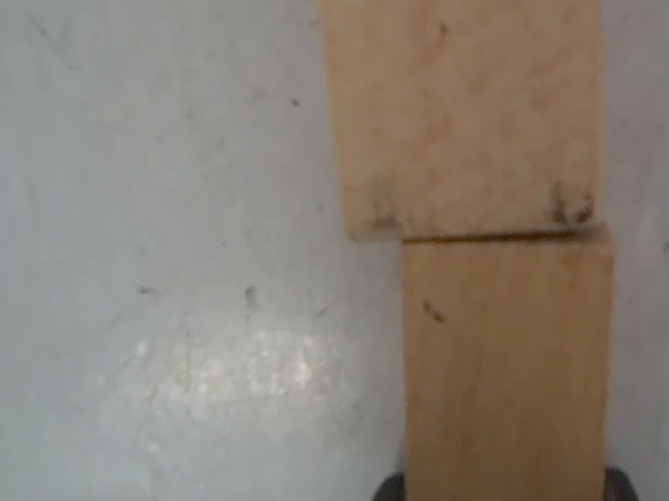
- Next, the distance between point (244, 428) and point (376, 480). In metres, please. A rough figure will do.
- 0.02 meters
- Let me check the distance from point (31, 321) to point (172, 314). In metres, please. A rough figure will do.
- 0.02 meters
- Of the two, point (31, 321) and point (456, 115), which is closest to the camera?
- point (456, 115)
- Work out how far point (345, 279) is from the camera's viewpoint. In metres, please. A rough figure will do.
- 0.09 meters
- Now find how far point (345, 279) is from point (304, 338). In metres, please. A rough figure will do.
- 0.01 meters
